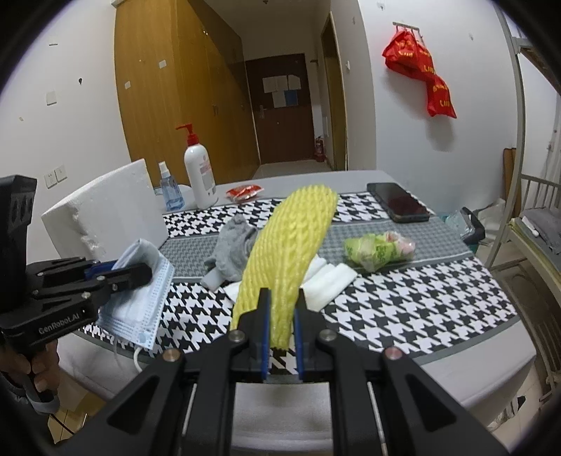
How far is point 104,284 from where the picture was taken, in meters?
0.11 m from the camera.

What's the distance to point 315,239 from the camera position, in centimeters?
13 cm or so.

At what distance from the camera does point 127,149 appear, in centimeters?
134 cm.

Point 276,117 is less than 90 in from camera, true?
nope

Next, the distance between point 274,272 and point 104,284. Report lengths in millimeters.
It comes to 123 mm.

